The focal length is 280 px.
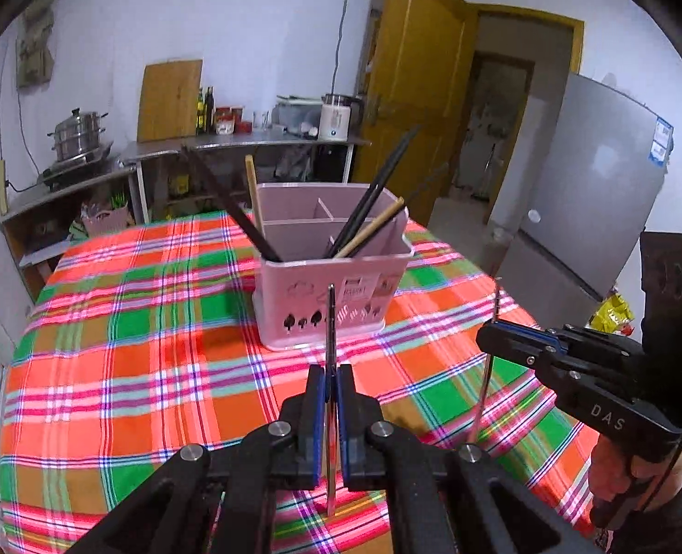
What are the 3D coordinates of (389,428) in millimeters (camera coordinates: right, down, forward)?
(15, 45, 76)

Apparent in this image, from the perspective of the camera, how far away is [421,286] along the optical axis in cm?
41.2

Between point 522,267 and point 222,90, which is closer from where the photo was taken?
point 522,267

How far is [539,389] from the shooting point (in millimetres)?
281

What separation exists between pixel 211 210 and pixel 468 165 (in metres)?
3.285

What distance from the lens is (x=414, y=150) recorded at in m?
1.682

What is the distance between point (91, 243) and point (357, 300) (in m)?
0.514

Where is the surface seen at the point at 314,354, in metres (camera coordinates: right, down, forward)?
(-0.027, 0.080, 0.286)

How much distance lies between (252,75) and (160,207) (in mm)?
880

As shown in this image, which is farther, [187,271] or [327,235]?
[187,271]

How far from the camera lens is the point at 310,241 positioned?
0.266 meters

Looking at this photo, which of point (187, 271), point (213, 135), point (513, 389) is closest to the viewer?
point (513, 389)

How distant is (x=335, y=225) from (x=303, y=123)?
134.6 centimetres

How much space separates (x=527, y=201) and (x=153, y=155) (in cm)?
301.8

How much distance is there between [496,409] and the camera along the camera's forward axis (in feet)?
0.832

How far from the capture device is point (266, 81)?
4.222 feet

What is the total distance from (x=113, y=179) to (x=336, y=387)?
4.170 feet

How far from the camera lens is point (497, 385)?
0.920ft

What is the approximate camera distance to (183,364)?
0.238 m

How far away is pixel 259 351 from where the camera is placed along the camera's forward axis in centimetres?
27.4

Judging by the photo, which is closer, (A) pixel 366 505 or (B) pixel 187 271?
(A) pixel 366 505

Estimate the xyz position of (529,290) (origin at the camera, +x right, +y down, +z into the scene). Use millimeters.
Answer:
(796, 39, 1005)

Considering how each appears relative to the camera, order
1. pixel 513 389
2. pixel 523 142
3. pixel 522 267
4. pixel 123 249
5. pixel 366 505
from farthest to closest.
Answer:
1. pixel 523 142
2. pixel 522 267
3. pixel 123 249
4. pixel 513 389
5. pixel 366 505
